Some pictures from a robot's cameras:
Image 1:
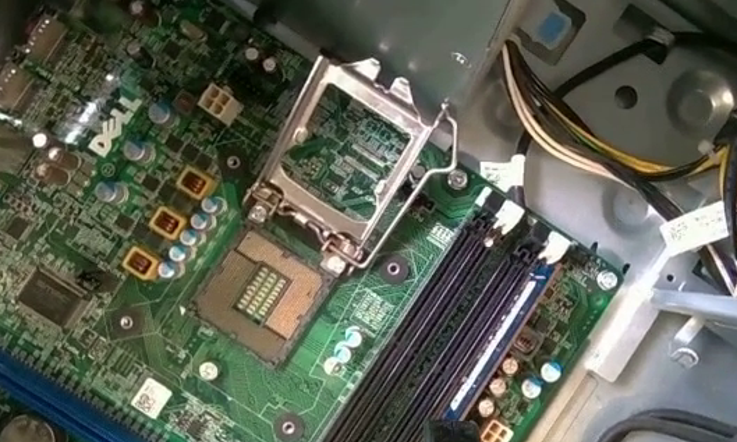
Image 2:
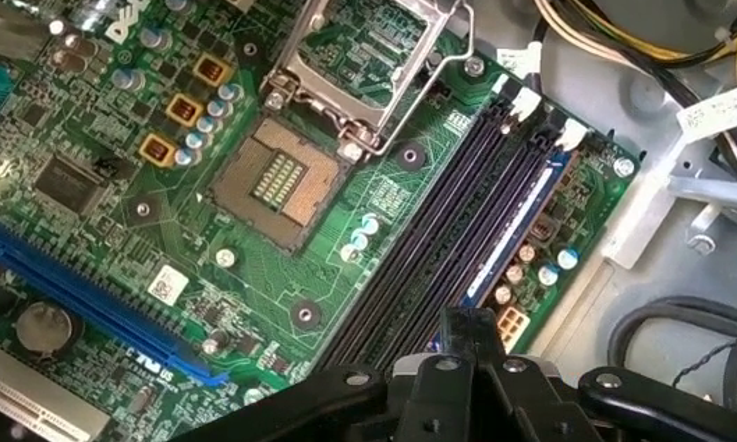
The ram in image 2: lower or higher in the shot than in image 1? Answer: higher
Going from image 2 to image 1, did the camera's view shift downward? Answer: no
